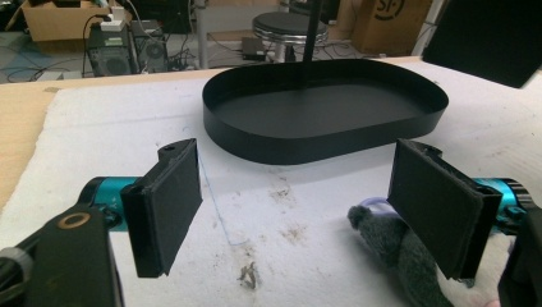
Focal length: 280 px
How far away from the viewer does the surface at x=400, y=238 sit? around 6.5 inches
From the camera's viewpoint, is the surface at x=171, y=132 closer in than the surface at x=104, y=96? Yes or no? yes
Now determine: the surface at x=150, y=54 or the surface at x=255, y=82, which is farther from the camera? the surface at x=150, y=54
The surface at x=302, y=209 vs the surface at x=492, y=76, which is nearer the lens? the surface at x=302, y=209
